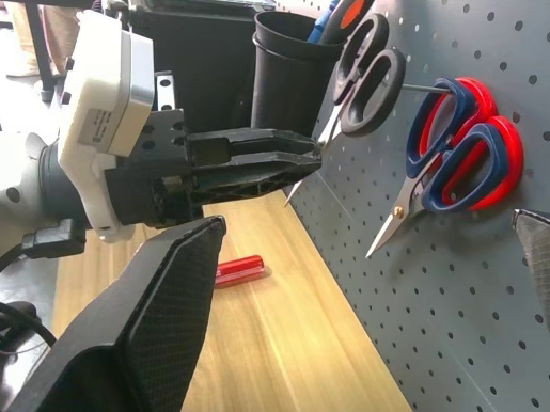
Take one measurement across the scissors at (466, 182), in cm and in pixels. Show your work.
Actual size ≈ 7.1 cm
Edges: (406, 162), (504, 196)
Size in pixels = √((504 - 406)² + (196 - 162)²) = 104 px
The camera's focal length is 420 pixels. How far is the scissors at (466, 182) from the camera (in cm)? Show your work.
Distance from the camera = focal length × actual size / size in pixels = 420 × 7.1 / 104 = 28.7 cm
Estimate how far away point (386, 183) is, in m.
0.380
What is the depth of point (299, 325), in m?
0.435
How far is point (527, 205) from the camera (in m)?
0.246
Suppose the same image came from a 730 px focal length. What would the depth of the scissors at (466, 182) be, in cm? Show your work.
Distance from the camera = focal length × actual size / size in pixels = 730 × 7.1 / 104 = 49.8 cm
